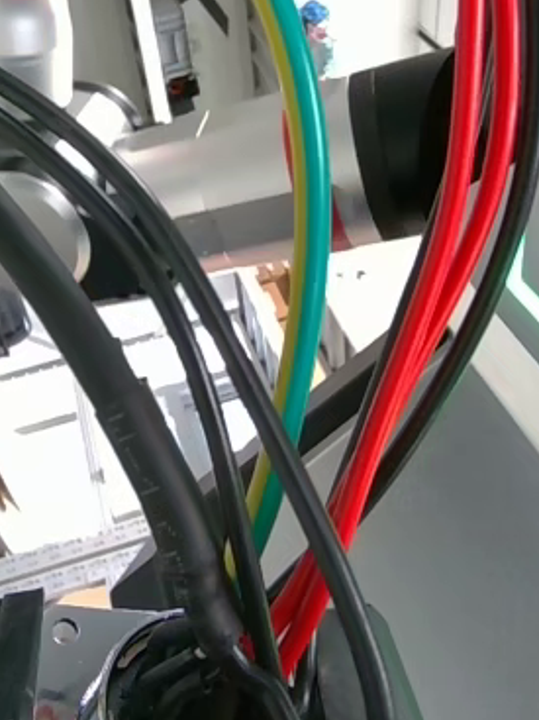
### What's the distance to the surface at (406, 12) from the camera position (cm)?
332

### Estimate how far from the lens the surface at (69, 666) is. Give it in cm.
10

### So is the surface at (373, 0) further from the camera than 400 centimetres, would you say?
No.

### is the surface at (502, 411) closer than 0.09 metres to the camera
No.

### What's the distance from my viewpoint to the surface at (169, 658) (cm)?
10

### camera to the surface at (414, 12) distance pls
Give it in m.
3.33

